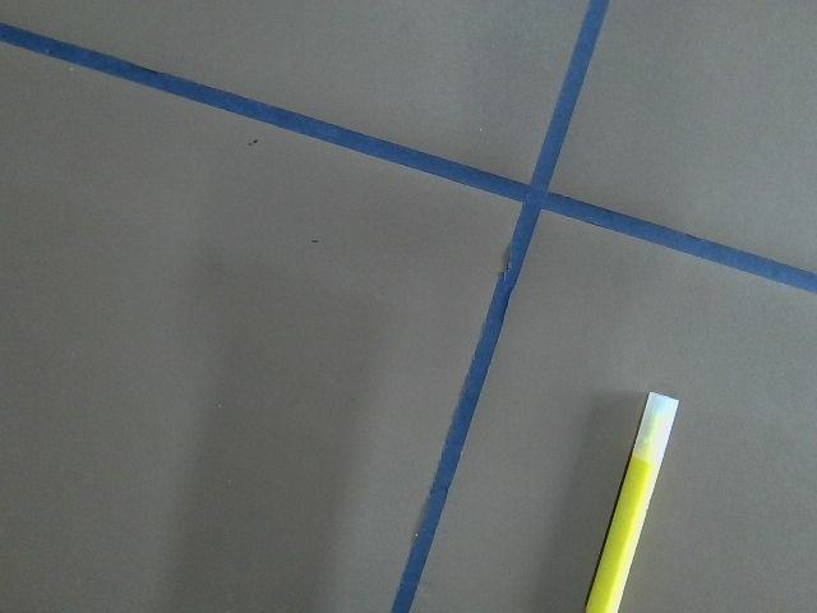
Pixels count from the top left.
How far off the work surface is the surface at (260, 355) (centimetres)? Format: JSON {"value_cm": 0.0}
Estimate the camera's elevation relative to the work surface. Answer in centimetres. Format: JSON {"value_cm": 33.0}
